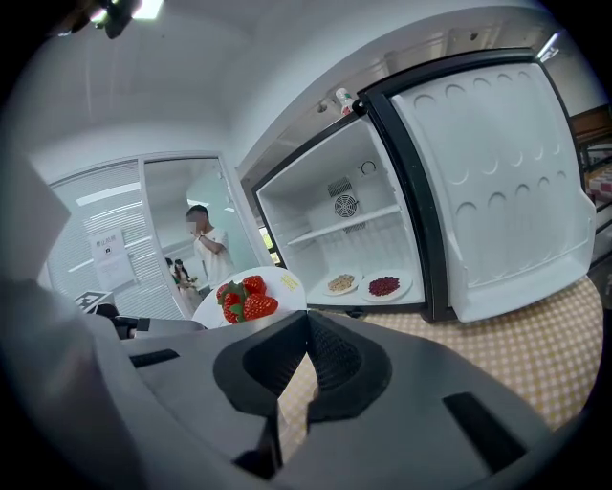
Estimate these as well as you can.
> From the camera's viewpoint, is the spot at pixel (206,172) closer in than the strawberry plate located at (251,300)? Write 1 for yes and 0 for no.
0
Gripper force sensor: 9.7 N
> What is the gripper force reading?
9.7 N
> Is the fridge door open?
Yes, the fridge door is open.
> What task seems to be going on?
Plates of food seem to be being put into or taken out of a small fridge.
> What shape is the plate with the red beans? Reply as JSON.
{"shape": "round"}
